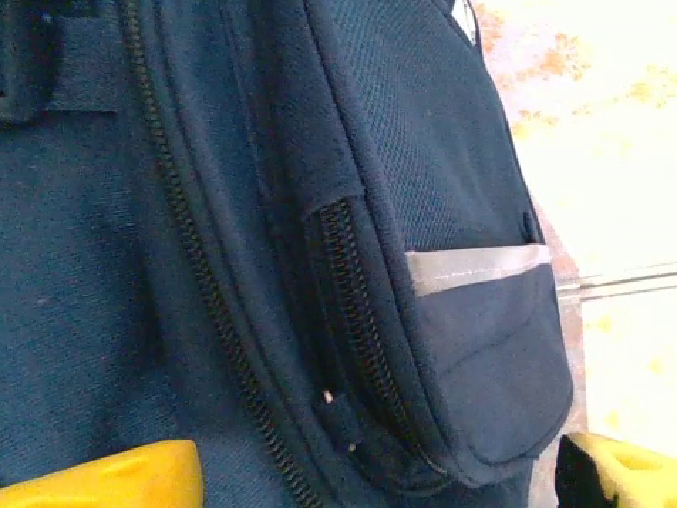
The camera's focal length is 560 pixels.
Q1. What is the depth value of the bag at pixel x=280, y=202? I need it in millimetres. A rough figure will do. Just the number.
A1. 111

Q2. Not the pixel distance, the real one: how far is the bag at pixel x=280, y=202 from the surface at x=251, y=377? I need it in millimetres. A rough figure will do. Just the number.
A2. 34

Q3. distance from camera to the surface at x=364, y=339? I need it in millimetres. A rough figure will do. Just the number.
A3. 107

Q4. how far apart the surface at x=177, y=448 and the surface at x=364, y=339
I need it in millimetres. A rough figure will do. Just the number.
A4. 38

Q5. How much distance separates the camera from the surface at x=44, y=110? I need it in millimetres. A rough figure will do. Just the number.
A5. 130

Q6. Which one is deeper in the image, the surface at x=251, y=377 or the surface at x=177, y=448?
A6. surface at x=251, y=377

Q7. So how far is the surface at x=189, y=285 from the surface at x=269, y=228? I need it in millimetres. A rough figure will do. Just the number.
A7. 19

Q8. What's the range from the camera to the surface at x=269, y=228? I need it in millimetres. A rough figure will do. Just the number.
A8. 111

